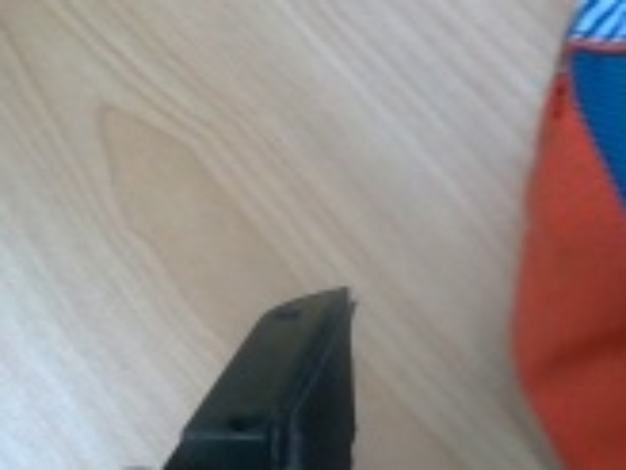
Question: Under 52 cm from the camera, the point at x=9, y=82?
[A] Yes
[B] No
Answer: A

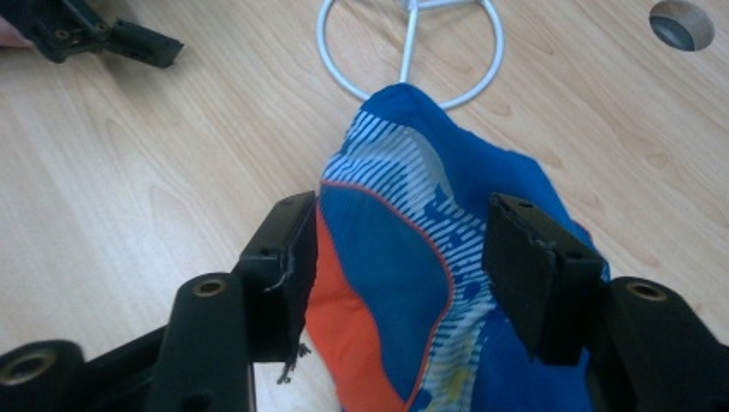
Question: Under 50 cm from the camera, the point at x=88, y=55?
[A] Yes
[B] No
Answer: A

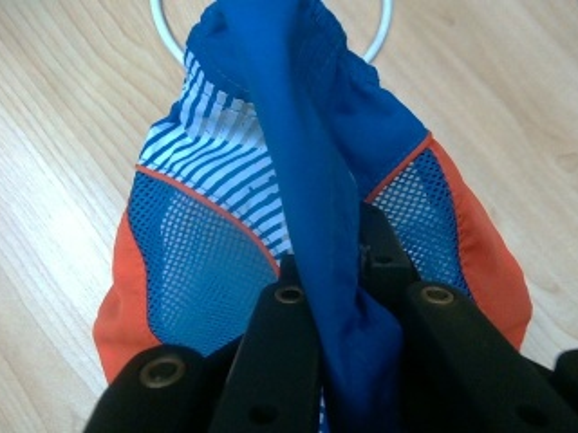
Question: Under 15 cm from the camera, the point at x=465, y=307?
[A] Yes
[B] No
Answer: A

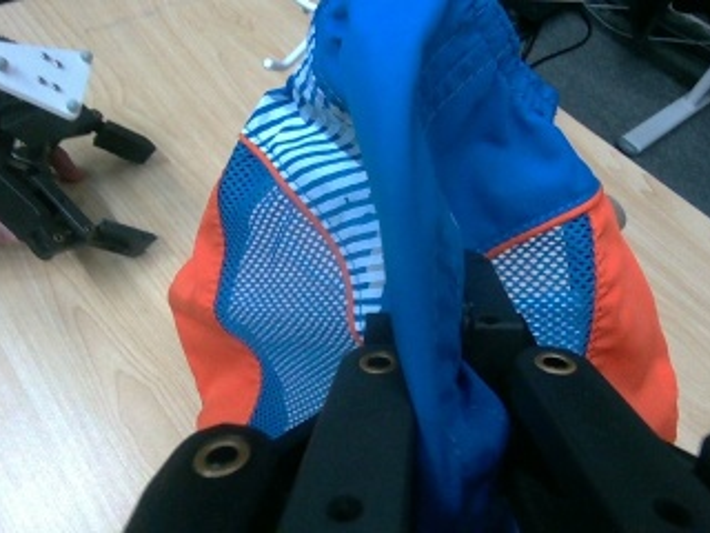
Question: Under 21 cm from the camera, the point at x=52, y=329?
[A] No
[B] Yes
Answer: A

